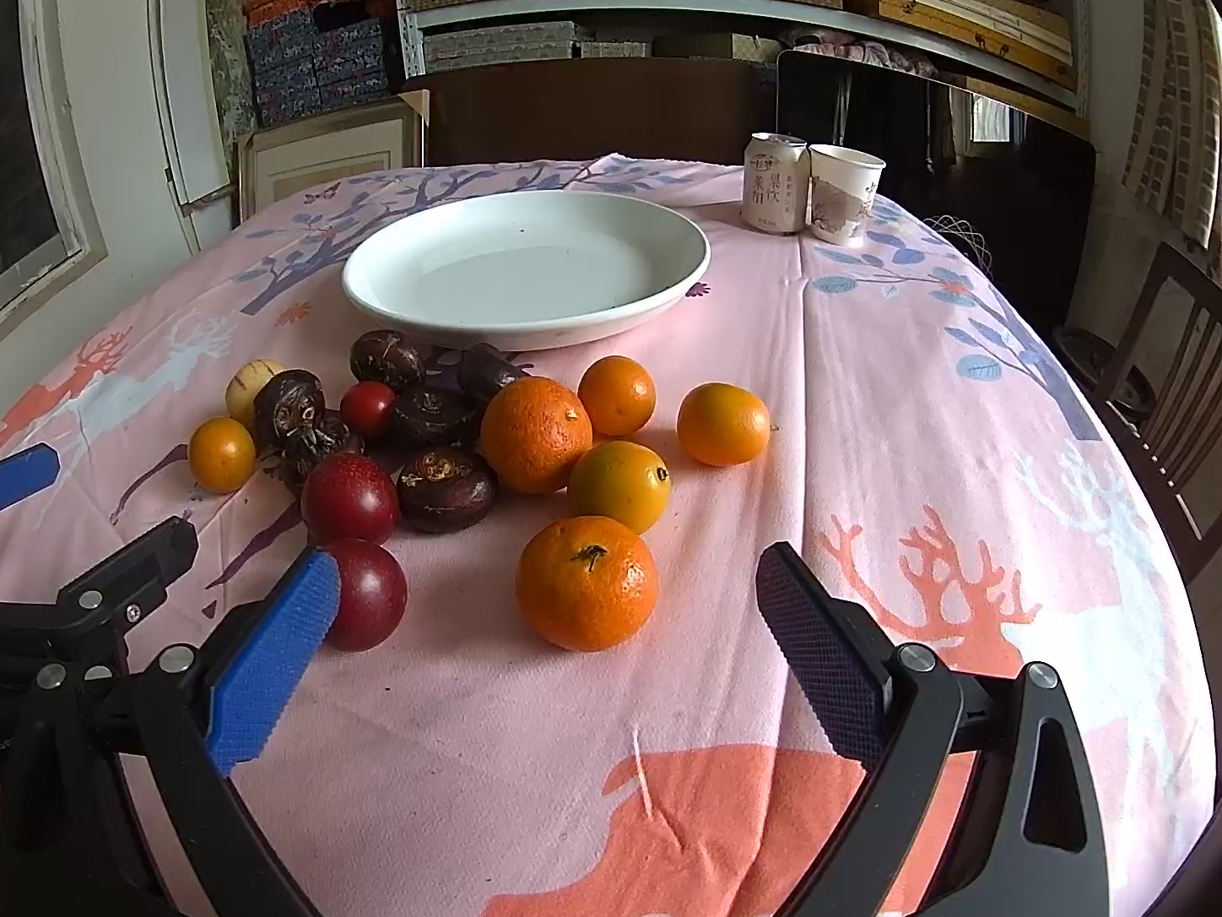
[INFO] estimated 3D distance, the white plate at (535, 268) to the red cherry tomato at (366, 404): 19 cm
[INFO] the large orange at (586, 584) width (real): 4 cm
